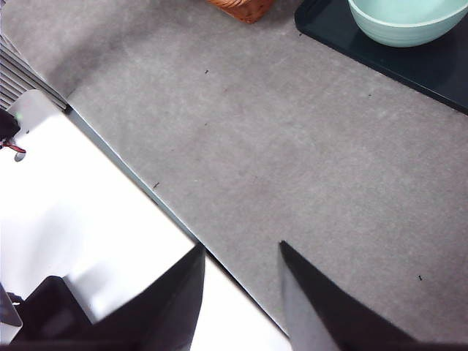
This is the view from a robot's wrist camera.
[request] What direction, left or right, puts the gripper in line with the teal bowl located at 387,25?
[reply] Right
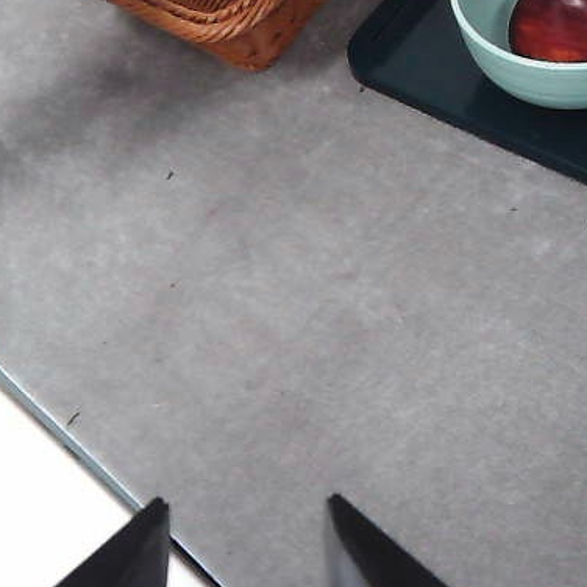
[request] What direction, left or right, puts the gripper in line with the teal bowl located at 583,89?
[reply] Right
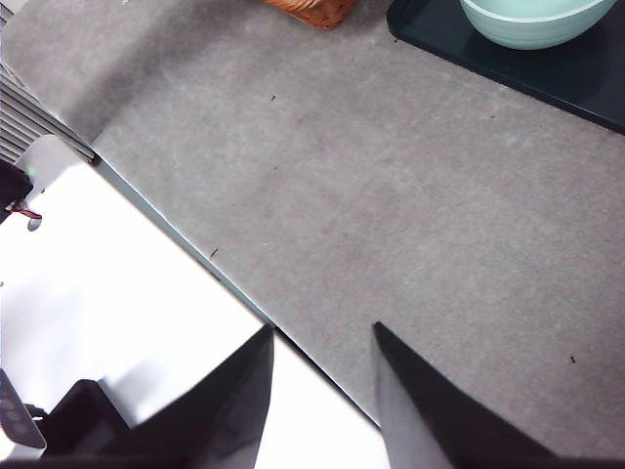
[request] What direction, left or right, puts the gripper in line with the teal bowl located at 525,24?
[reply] Right
